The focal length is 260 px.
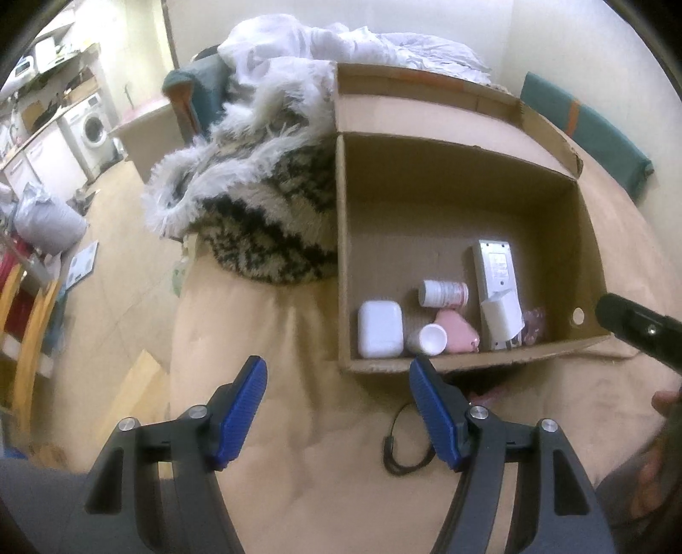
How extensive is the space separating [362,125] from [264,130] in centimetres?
14.2

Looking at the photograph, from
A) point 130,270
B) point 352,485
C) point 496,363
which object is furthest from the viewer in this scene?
point 130,270

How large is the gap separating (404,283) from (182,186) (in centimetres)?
32.7

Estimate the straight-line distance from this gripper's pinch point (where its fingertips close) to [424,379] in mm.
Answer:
50

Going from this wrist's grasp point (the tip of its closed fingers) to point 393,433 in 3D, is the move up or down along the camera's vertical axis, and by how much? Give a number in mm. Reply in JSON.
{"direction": "down", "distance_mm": 90}

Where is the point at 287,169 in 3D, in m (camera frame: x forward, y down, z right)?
(0.246, -0.124, -0.052)

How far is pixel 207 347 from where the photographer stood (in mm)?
246

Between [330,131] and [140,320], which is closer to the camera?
[330,131]

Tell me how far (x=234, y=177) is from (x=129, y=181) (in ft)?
6.05

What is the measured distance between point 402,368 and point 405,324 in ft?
0.34

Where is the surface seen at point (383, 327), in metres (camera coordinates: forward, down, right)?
(0.237, 0.035, 0.042)

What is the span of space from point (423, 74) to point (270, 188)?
272mm

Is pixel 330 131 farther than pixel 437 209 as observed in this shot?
No

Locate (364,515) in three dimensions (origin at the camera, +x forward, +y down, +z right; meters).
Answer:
(0.160, 0.190, 0.022)

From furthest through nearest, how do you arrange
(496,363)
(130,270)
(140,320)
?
1. (130,270)
2. (140,320)
3. (496,363)

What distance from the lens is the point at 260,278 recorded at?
11.18 inches

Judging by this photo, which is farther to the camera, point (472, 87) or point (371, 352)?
point (472, 87)

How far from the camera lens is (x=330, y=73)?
246 millimetres

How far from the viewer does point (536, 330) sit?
217 millimetres

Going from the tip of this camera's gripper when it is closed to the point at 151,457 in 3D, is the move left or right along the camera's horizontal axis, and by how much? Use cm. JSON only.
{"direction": "left", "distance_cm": 6.1}

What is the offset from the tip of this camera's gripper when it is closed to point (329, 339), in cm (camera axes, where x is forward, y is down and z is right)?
(11.9, 1.2, -0.8)

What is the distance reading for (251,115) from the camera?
0.876 ft

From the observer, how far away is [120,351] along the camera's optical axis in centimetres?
70.3

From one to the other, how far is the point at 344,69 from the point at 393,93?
0.248 ft

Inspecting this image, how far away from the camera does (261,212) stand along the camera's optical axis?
0.807 ft

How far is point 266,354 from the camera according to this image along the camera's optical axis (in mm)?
240

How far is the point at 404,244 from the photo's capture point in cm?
27.8
